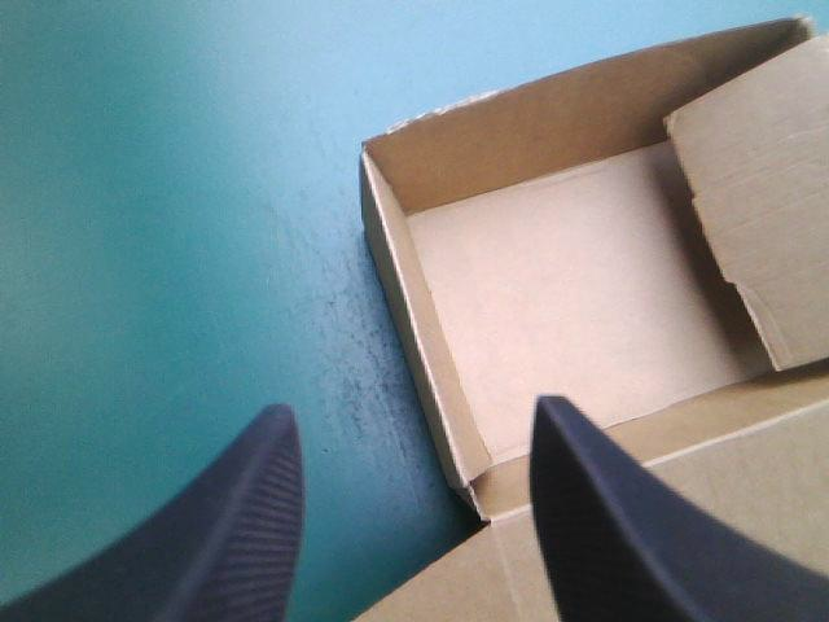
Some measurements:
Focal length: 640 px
How close are the fingertips to the box at <548, 262>, distance-wise? (in centimetres) Digits only.
34.2
